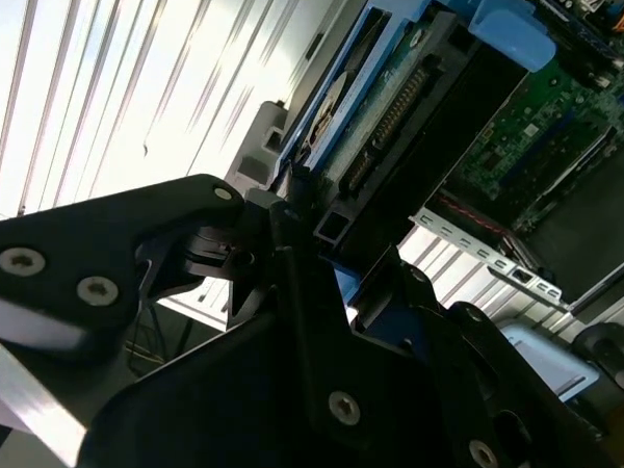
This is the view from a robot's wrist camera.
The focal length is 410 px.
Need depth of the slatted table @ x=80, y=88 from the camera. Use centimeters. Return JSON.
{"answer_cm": 47.8}
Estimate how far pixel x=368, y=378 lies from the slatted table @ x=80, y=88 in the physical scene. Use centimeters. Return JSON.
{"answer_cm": 53.1}
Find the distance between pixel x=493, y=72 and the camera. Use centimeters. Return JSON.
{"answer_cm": 10.3}
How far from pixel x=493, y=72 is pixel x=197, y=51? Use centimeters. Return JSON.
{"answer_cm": 42.3}
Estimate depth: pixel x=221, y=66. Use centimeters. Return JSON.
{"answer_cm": 46.2}
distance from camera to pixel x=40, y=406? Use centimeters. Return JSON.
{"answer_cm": 6.1}
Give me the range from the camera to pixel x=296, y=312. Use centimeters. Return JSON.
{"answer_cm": 8.0}
